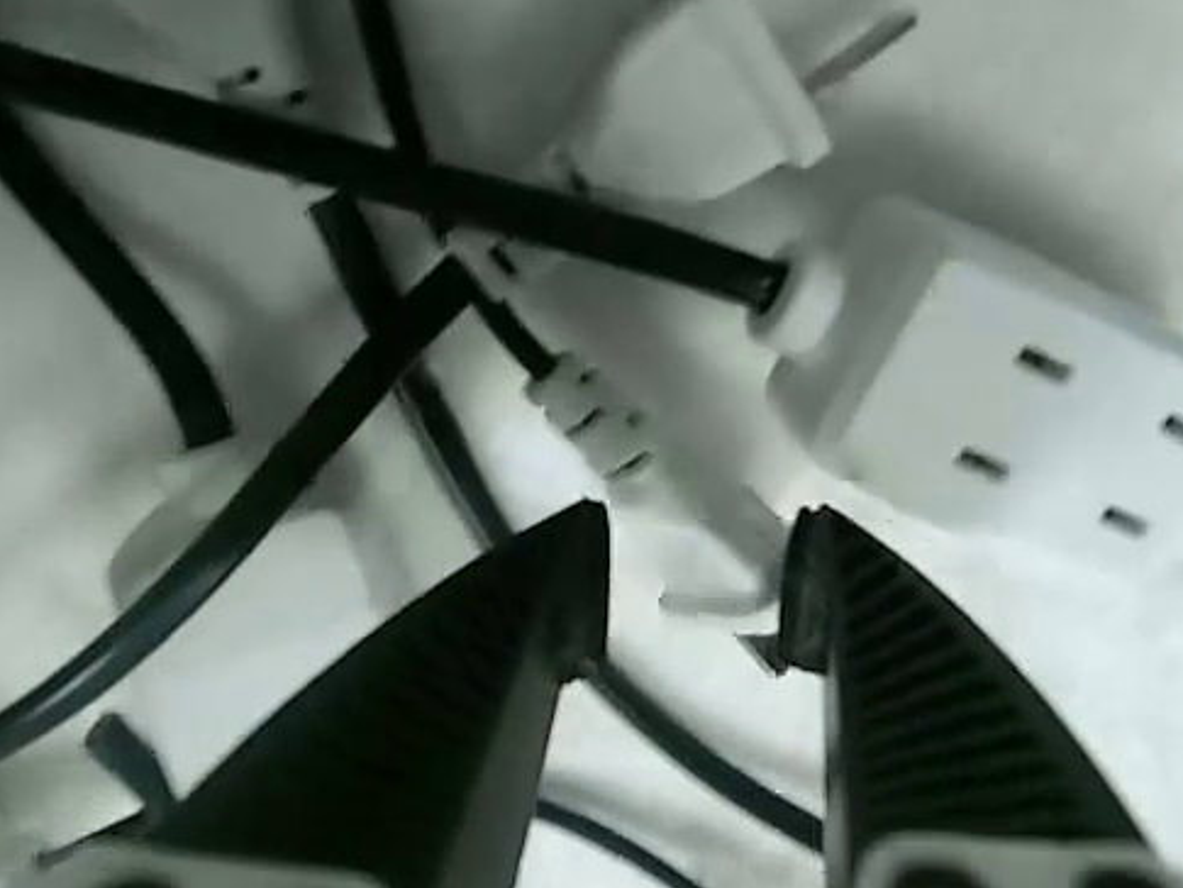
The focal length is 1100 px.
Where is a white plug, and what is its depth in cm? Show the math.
Location: (964, 379)
Edges: (926, 517), (1052, 266)
Span in pixels = sqrt((1052 - 926)^2 + (517 - 266)^2) = 281 px
Actual span ≈ 3.1 cm
Depth = focal length * actual span / span in pixels = 1100 * 3.1 / 281 = 12.1 cm
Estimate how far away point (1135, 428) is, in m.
0.13
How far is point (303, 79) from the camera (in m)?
0.12
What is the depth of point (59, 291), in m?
0.12
